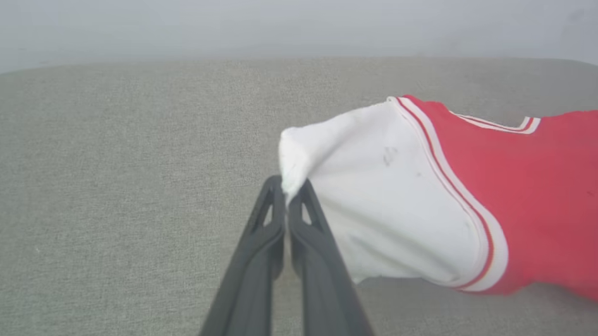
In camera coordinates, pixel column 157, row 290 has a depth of twenty-four centimetres.
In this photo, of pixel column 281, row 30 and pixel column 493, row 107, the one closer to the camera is pixel column 493, row 107.
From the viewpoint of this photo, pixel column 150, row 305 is twenty-three centimetres away.
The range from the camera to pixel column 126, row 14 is forty-nine centimetres.
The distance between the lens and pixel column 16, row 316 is twenty-two centimetres.
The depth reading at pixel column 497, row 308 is twenty-six centimetres.
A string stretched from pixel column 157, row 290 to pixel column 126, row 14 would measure forty-seven centimetres.
